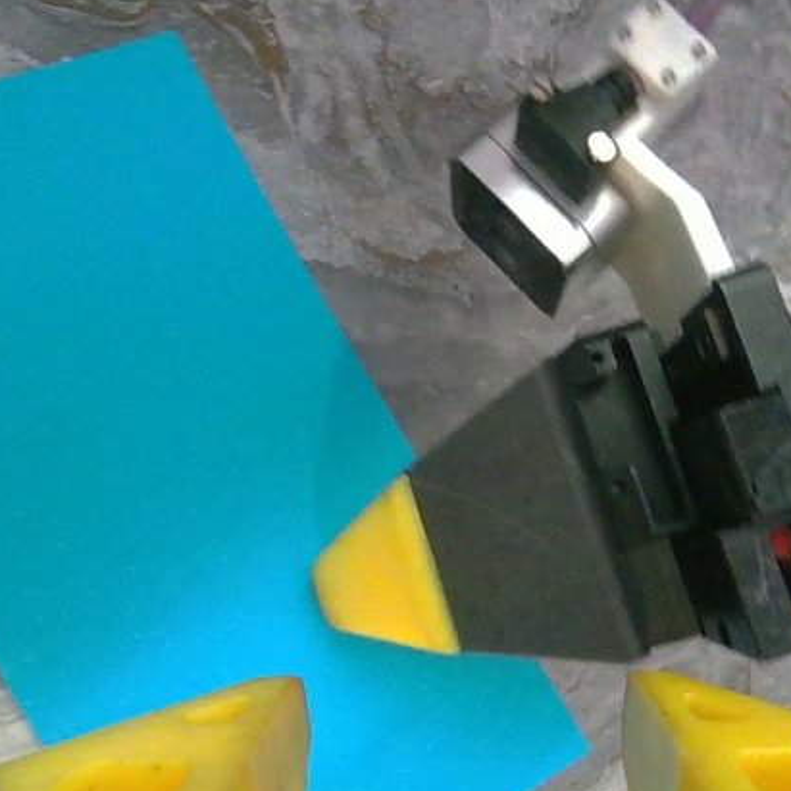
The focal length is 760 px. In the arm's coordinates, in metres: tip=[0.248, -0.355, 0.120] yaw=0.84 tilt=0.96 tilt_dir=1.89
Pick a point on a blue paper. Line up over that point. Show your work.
Blue paper: at (102, 383)
Going straight down, the gripper lands at: (202, 710)
Gap right in the image ≈ -0.034 m
Gap up in the image ≈ 0.068 m
Image right, in the arm's axes = (cos(yaw), sin(yaw)) = (cos(0.84), sin(0.84)) = (0.667, 0.745)
Image up, in the arm's axes = (-sin(yaw), cos(yaw)) = (-0.745, 0.667)
Move = gap right × image right + gap up × image up = -0.034 × (0.667, 0.745) + 0.068 × (-0.745, 0.667) = (-0.073, 0.020) m
New position = tip + move = (0.248, -0.355) + (-0.073, 0.020) = (0.175, -0.335) m
Distance to move = √((-0.073)² + 0.020²) = 0.076 m
Lined up before the move (within 0.02 m)? 0.076 ≥ 0.02, so no
